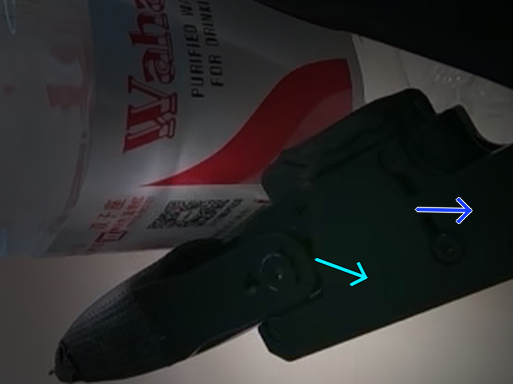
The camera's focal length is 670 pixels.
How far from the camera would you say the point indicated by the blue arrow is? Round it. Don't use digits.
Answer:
Three inches
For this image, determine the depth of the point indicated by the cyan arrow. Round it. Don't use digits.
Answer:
Three inches
